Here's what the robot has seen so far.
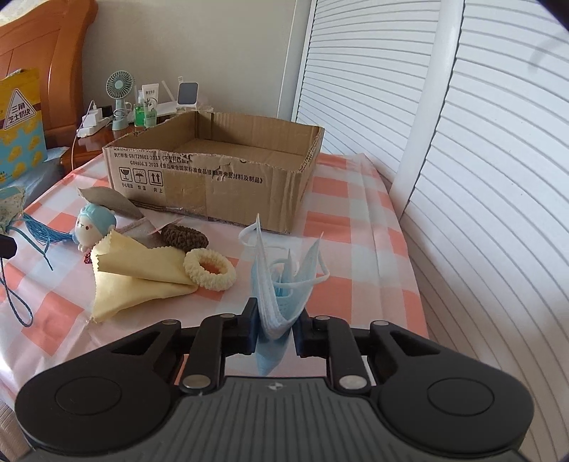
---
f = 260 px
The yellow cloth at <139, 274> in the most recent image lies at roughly nineteen centimetres from the camera.
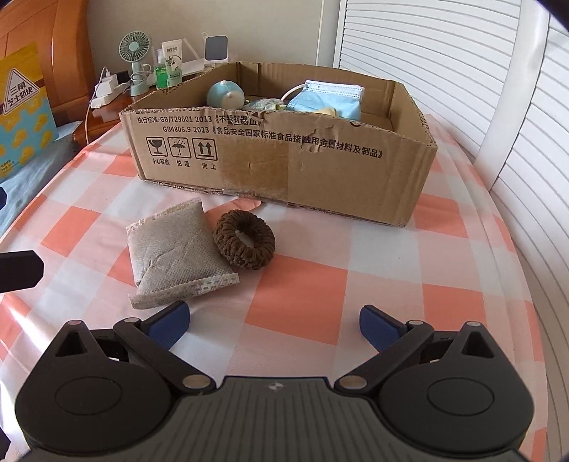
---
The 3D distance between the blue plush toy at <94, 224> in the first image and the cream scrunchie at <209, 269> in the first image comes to thirteen centimetres.
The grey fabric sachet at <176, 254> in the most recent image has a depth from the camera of sixteen centimetres.
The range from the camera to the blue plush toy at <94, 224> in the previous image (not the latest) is twenty-two centimetres.
